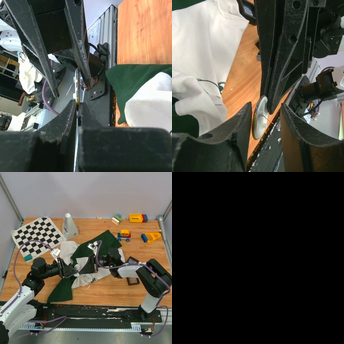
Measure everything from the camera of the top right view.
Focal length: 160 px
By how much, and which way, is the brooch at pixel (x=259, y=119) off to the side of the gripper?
left 6 mm
